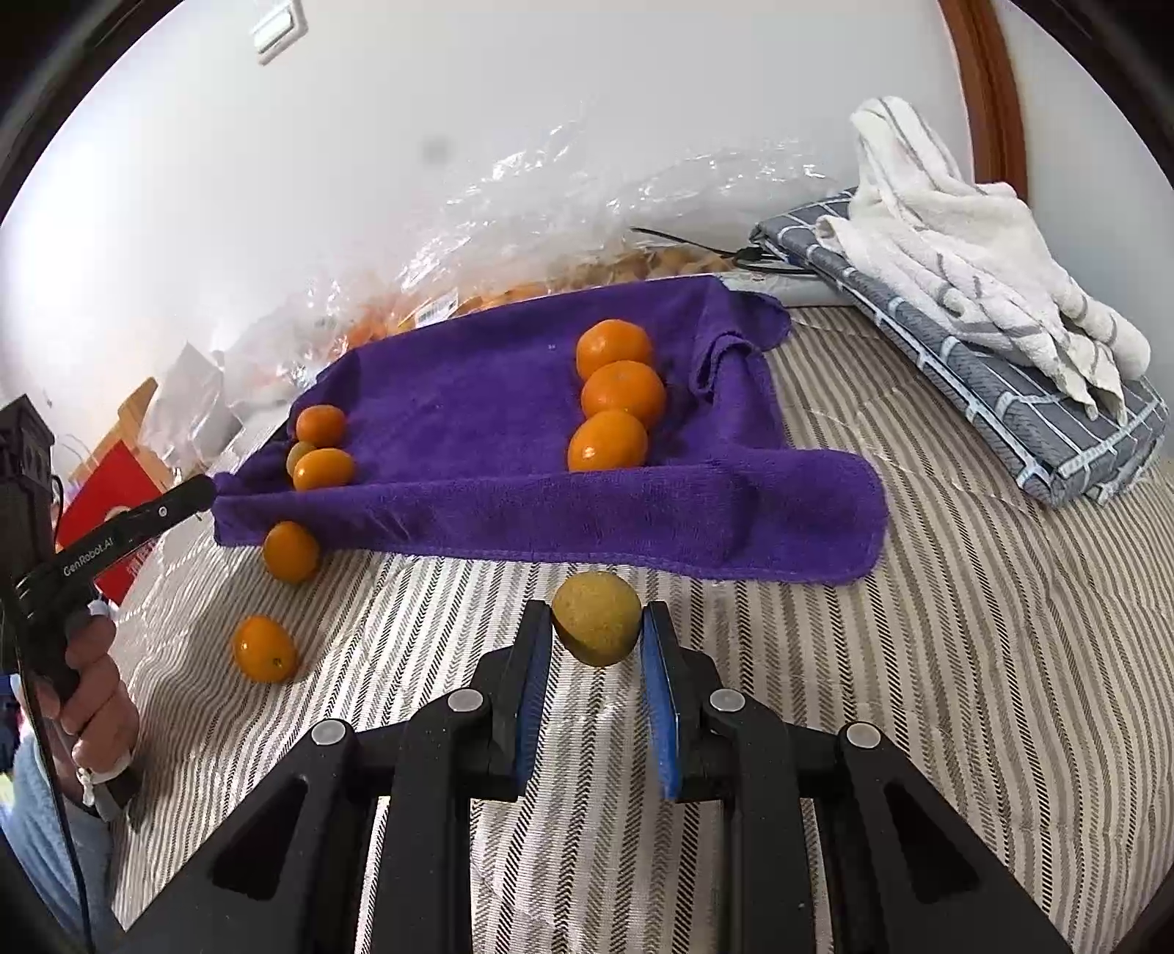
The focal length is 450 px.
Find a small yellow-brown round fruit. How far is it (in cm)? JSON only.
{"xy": [596, 610], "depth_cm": 11.0}
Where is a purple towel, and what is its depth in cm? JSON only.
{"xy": [462, 412], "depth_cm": 27.8}
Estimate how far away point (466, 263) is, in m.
0.391
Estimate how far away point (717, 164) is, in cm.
27.4
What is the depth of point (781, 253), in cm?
30.5
